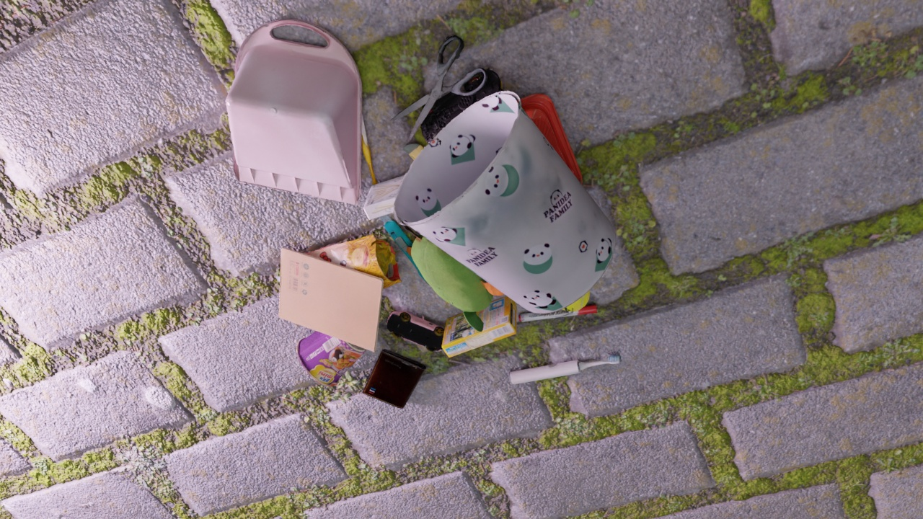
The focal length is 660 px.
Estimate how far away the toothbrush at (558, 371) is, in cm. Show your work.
Edges: (509, 378), (621, 359)
Actual span parallel to the image plane ≈ 22.2 cm
Apparent span = sqrt((621 - 509)^2 + (378 - 359)^2) = 114 px
Depth = focal length * actual span / apparent span = 660 * 22.2 / 114 = 128.5 cm
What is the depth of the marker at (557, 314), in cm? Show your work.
Edges: (517, 318), (597, 308)
Actual span parallel to the image plane ≈ 15.1 cm
Apparent span = sqrt((597 - 517)^2 + (318 - 308)^2) = 81 px
Depth = focal length * actual span / apparent span = 660 * 15.1 / 81 = 123.0 cm
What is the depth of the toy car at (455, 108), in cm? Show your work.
Edges: (421, 129), (498, 74)
Actual span parallel to the image plane ≈ 14.5 cm
Apparent span = sqrt((498 - 421)^2 + (129 - 74)^2) = 95 px
Depth = focal length * actual span / apparent span = 660 * 14.5 / 95 = 100.7 cm
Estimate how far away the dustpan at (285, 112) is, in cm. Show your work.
Edges: (293, 19), (293, 191)
Actual span parallel to the image plane ≈ 27.7 cm
Apparent span = 191 - 19 = 172 px
Depth = focal length * actual span / apparent span = 660 * 27.7 / 172 = 106.3 cm
